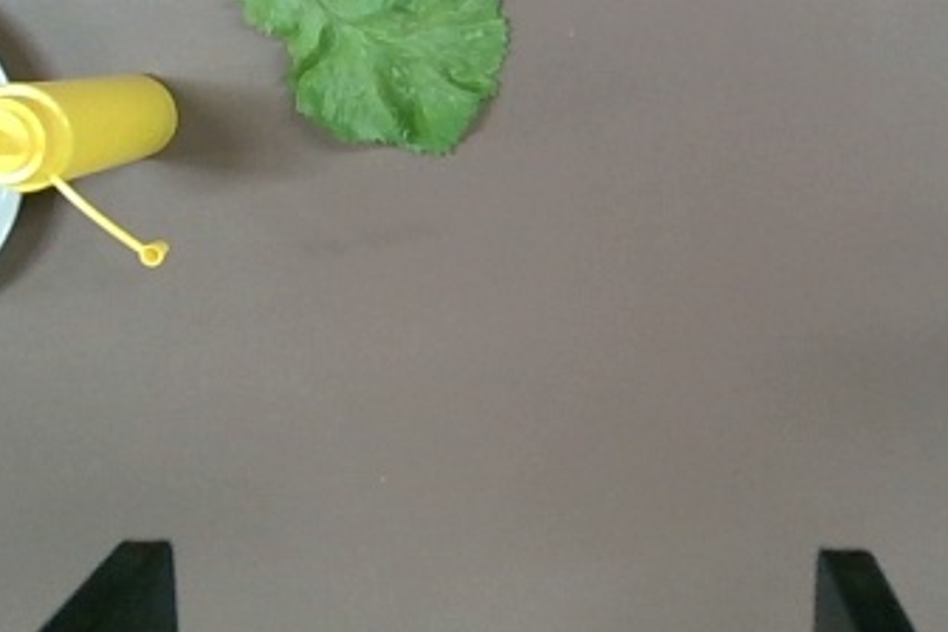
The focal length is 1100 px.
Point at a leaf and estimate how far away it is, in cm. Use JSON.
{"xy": [396, 32], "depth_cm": 59.7}
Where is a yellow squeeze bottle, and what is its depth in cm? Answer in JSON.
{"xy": [35, 136], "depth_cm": 46.3}
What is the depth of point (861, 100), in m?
0.61
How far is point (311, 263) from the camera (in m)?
0.62
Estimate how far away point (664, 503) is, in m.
0.65
